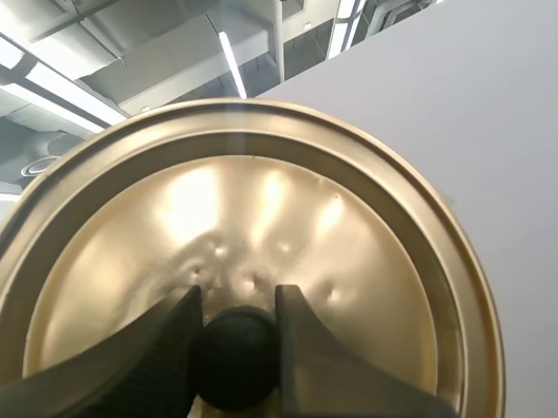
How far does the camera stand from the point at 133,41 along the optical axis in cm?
228.0

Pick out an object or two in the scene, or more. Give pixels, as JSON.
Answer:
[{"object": "gold lid", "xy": [256, 203]}]

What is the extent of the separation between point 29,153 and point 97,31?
170.2 centimetres

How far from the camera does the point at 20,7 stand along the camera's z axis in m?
1.657

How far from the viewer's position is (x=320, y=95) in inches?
14.59

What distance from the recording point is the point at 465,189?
1.204 feet

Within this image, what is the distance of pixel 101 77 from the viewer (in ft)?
9.764

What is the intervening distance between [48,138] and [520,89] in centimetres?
352.4

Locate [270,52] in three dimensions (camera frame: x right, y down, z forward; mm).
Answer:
(-86, -1502, 3879)

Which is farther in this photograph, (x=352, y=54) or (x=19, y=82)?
(x=19, y=82)

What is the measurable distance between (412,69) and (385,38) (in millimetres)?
38

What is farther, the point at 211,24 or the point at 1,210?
the point at 1,210

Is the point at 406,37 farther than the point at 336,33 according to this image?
No

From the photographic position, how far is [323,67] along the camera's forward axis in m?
0.370

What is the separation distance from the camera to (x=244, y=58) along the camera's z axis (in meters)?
3.744

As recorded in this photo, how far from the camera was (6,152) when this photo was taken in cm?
308.5

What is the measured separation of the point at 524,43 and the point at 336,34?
10.035ft

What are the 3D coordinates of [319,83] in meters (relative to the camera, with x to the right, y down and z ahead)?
(0.037, -0.114, 0.371)
